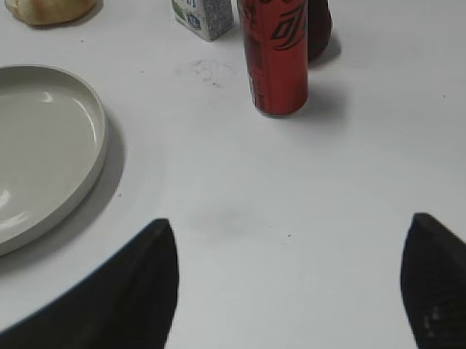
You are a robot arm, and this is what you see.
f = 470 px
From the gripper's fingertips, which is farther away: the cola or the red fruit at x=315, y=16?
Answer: the red fruit
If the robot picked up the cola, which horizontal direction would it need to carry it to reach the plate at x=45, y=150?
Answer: left
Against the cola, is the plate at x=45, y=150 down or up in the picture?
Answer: down
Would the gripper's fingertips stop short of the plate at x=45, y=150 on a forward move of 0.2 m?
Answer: yep
